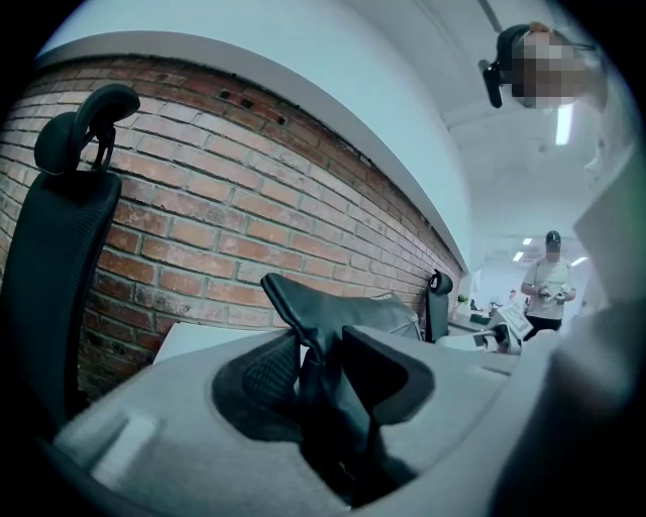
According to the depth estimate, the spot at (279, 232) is 40.5 cm from the camera.
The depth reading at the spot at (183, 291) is 28.1 cm.
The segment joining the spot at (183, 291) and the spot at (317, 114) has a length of 62.2 cm.
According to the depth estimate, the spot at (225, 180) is 31.8 cm from the camera.
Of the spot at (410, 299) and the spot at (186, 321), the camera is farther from the spot at (410, 299).
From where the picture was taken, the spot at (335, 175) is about 49.4 cm away.
